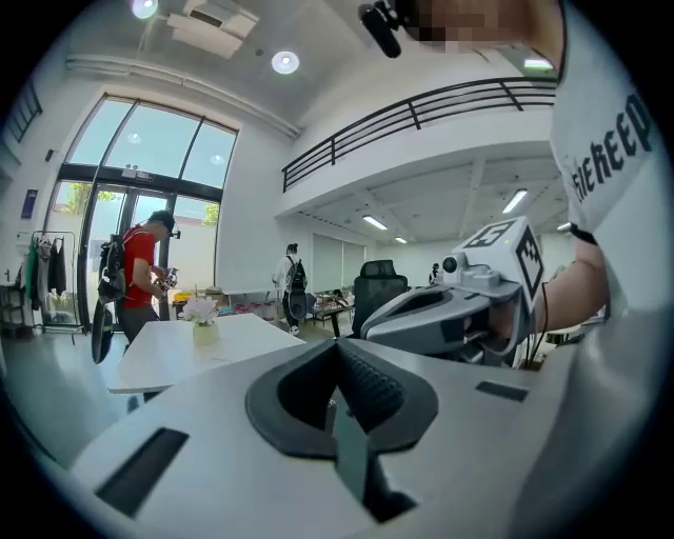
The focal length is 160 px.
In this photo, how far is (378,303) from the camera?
142.6 cm

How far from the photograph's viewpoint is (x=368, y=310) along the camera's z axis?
146.9cm

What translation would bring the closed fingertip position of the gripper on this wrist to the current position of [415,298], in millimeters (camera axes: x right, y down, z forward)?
(78, -18, 48)

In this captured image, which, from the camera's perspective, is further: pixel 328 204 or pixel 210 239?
pixel 328 204

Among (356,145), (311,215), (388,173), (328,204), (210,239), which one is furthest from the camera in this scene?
(311,215)

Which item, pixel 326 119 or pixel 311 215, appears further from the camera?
pixel 311 215

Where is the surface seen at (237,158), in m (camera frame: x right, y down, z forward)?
(-2.163, -2.383, 2.791)

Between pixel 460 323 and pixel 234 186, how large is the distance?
3914 mm

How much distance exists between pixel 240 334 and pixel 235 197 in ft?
10.628

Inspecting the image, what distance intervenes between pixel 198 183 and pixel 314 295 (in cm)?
399.4

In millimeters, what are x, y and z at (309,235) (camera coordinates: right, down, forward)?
(-749, -877, 4491)

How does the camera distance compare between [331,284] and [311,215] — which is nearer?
[311,215]

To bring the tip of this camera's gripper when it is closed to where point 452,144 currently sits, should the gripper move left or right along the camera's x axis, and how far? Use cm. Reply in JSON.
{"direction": "right", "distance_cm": 142.3}

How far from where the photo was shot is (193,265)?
8.075 ft

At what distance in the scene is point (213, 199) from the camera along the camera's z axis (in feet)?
8.816

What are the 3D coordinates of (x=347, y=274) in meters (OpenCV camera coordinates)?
(0.449, 0.327, 5.916)

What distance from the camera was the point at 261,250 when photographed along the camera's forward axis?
334.1 cm

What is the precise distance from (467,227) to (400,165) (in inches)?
175.18

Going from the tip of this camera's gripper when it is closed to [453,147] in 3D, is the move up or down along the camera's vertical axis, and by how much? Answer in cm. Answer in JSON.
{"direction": "up", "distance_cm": 148.0}

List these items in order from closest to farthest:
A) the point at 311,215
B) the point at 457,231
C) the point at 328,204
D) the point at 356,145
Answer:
the point at 356,145, the point at 328,204, the point at 311,215, the point at 457,231

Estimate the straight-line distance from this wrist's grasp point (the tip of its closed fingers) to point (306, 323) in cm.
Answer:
375.0

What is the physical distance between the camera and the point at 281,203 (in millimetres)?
3638

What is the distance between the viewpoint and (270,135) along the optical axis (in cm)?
332.1

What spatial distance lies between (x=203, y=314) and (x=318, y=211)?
13.066 ft

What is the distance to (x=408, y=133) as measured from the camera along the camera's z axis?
1.860 m

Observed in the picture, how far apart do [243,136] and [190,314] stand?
14.109 ft

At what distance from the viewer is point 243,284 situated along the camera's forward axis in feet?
9.748
